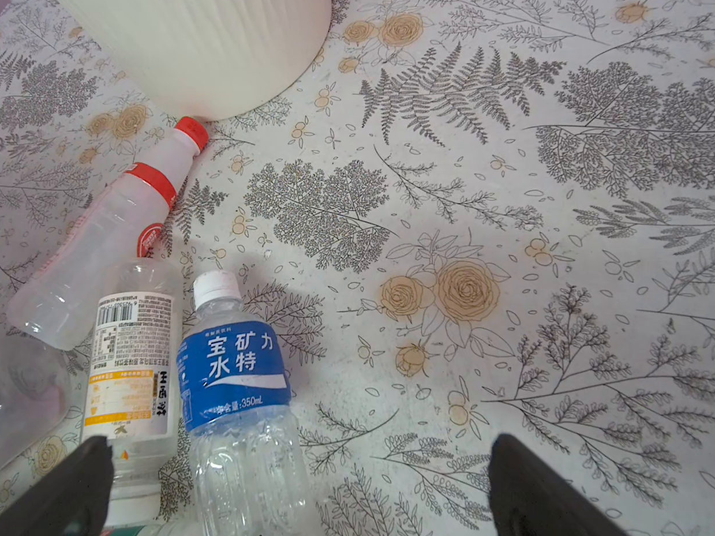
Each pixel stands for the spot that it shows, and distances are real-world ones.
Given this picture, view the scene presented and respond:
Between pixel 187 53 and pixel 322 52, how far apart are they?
0.136 m

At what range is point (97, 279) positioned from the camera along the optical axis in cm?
26.3

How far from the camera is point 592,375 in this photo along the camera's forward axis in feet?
0.802

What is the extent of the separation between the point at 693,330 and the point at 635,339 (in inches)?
1.12

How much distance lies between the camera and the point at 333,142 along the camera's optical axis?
326 mm

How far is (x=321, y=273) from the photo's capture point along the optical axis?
28.8 centimetres

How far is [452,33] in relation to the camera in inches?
13.58

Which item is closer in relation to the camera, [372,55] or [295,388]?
[295,388]

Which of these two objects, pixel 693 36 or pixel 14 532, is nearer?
pixel 14 532

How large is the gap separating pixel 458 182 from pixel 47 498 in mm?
281

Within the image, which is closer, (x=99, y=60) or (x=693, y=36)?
(x=693, y=36)

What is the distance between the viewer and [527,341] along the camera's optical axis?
0.836ft

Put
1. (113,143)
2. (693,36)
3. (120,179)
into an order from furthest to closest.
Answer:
(113,143) > (693,36) > (120,179)

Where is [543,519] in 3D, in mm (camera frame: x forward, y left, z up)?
(84, -34, -45)

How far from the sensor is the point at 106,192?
0.906ft

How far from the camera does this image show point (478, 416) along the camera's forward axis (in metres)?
0.245

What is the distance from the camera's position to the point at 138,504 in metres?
0.218

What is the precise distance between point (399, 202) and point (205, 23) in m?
0.190

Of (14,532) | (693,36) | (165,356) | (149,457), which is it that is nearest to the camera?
(14,532)

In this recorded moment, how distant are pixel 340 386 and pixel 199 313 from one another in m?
0.102

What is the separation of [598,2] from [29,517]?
0.440 m

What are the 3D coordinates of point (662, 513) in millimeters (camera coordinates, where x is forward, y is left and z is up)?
(222, -144, -110)

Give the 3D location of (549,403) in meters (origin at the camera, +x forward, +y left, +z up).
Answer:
(0.243, -0.105, -0.070)
